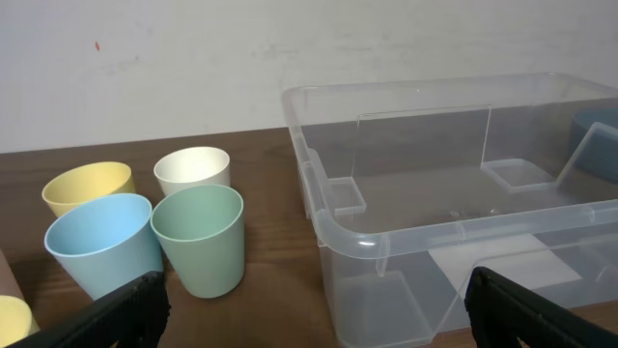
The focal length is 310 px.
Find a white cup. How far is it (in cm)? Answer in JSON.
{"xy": [194, 167], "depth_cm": 36.5}
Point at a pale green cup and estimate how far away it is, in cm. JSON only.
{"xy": [196, 218], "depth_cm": 30.8}
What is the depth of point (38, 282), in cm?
30.9
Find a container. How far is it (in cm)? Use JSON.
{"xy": [451, 188], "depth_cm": 42.5}
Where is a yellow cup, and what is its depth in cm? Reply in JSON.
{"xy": [99, 179], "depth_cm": 33.6}
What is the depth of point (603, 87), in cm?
35.8
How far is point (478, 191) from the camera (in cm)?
41.6
